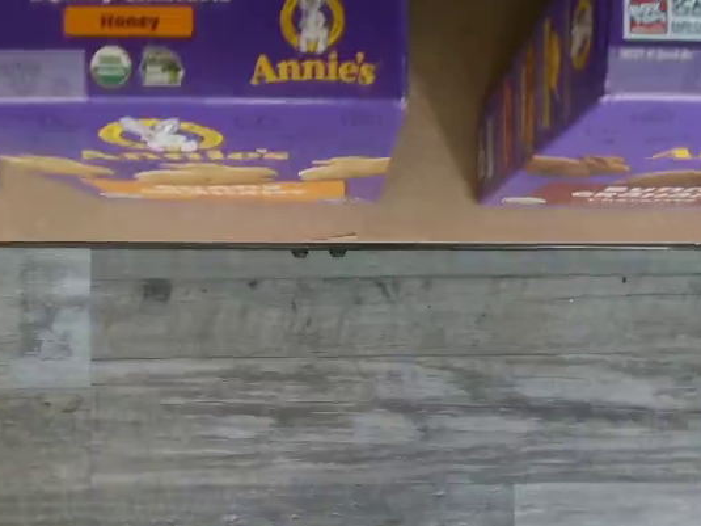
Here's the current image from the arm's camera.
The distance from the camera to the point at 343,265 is 470mm.
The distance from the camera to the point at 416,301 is 470mm.
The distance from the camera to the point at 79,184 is 341mm.
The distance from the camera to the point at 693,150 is 256mm.
